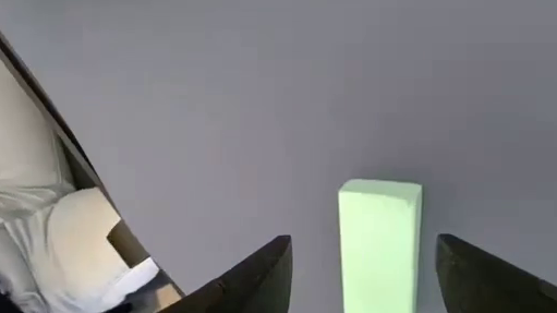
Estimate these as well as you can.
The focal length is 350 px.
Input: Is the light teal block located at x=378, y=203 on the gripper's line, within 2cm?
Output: yep
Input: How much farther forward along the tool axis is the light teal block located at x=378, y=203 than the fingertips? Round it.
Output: About 0.02m along the axis.
